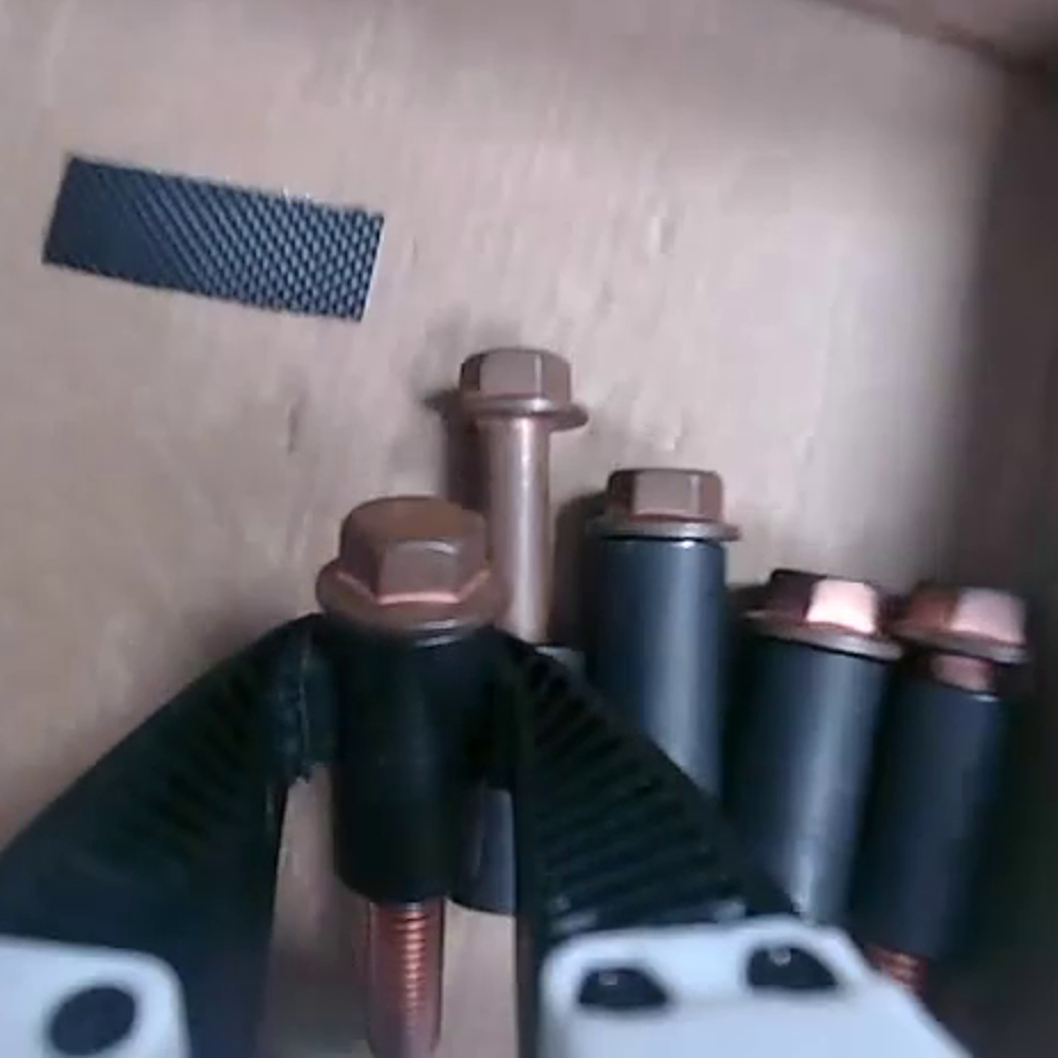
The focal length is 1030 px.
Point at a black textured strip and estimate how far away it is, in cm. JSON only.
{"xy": [199, 236], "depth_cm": 15.8}
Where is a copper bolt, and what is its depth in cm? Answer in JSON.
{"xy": [519, 405], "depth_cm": 14.1}
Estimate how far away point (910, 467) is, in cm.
15.4
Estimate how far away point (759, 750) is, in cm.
13.5
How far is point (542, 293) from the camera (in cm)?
15.8
